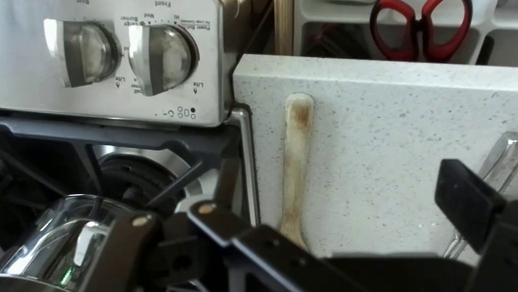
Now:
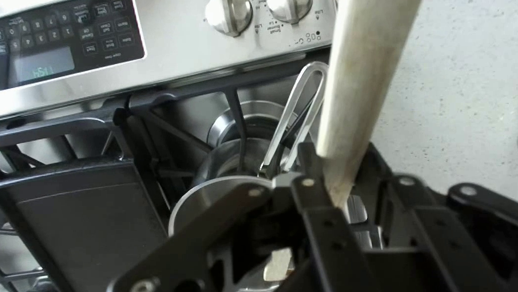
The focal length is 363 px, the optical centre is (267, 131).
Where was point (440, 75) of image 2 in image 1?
[350, 180]
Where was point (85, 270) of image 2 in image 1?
out of view
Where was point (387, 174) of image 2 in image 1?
on the gripper
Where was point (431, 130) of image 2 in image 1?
[330, 226]
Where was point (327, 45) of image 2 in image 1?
[205, 126]
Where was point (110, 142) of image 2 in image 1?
out of view
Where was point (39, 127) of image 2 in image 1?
out of view
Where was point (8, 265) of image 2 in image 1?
out of view
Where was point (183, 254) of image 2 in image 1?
on the gripper
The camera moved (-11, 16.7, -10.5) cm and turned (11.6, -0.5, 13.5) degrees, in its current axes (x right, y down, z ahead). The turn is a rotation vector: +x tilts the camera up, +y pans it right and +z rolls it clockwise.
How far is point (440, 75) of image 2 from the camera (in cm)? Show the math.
Same point in image 1: (350, 180)
Lens distortion: small
With the camera's turn undone = (350, 180) rotated by (-11.6, 0.5, -13.5) degrees = (376, 235)
Parallax in y = 235 − 75 = 160 px
Pixels from centre = 235 − 131 = 104 px
Depth = (focal length × move down − pixels from centre × move ahead) ÷ parallax = (363 × 16.7 − 104 × (-10.5)) ÷ 160 = (6062.1 − (-1092)) ÷ 160 = 7154.1 ÷ 160 = 44.7 cm
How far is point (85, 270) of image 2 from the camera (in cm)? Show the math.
Same point in image 1: out of view, so can't triangulate
Depth by eye ≈ 54.8 cm
